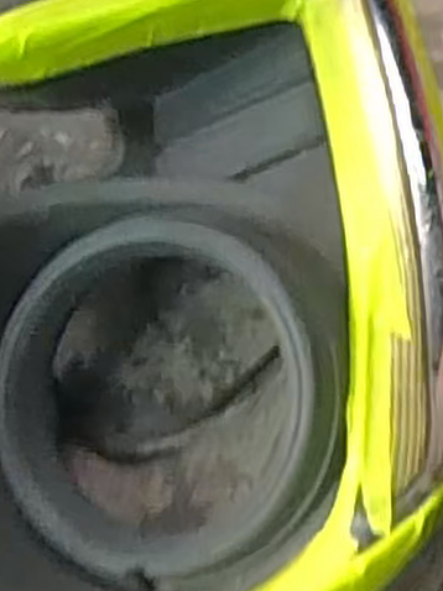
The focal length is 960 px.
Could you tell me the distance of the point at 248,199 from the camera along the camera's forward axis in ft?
0.987

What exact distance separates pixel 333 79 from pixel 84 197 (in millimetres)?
90

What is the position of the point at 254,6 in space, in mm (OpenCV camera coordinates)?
(11, -94, 315)

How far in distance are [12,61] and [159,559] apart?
149 millimetres

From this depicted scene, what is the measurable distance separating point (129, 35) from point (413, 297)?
0.388ft

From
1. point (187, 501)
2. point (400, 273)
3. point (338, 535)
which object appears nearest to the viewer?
point (338, 535)

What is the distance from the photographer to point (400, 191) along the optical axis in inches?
11.46

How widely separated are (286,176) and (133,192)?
49 millimetres

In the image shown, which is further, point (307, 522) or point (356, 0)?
point (356, 0)

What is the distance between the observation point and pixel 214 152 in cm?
31.6

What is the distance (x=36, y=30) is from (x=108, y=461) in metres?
0.138

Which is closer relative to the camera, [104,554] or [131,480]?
[104,554]

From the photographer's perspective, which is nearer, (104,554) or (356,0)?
(104,554)

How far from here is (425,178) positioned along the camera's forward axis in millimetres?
290

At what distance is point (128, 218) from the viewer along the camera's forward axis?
0.297m

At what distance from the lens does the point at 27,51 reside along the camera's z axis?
285 millimetres

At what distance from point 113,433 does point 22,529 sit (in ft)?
0.191

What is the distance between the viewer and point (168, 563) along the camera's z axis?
0.265 meters

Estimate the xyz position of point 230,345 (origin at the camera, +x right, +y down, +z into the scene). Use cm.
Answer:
(0.3, 1.7, 33.3)

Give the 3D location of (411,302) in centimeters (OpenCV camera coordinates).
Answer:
(5.4, 0.2, 27.0)

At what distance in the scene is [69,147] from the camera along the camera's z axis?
0.369 meters

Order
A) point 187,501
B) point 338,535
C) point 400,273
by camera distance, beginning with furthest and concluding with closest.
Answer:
point 187,501 → point 400,273 → point 338,535

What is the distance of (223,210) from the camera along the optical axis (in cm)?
29.6
